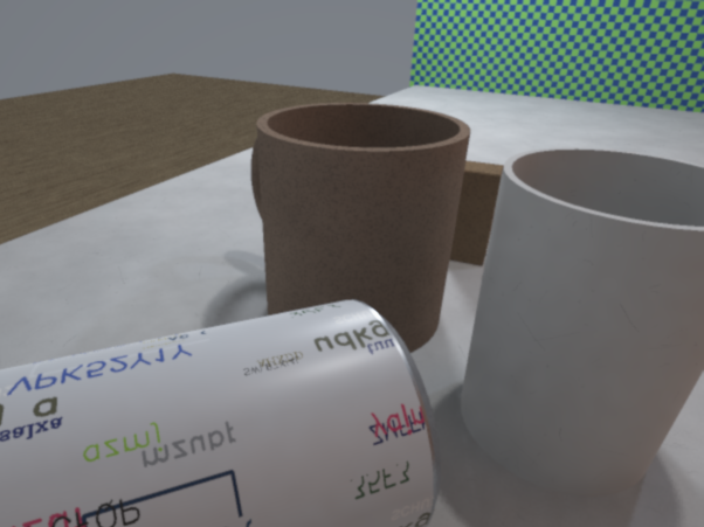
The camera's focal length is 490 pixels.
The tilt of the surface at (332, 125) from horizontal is 90°.
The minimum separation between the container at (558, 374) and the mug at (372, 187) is 0.028 m.
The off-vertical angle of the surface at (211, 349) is 87°.
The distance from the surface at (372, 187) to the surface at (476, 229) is 0.145 m.
